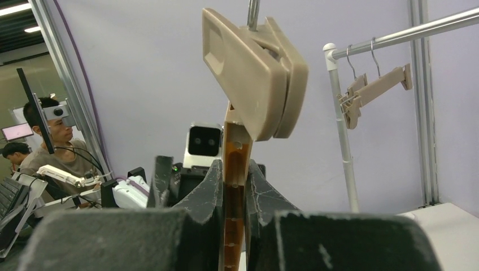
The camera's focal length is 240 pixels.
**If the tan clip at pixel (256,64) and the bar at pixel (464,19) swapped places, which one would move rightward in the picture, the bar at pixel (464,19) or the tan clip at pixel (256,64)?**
the tan clip

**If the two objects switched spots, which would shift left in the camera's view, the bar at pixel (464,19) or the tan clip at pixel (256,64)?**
the bar

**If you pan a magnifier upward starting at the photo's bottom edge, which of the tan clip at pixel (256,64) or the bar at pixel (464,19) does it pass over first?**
the tan clip

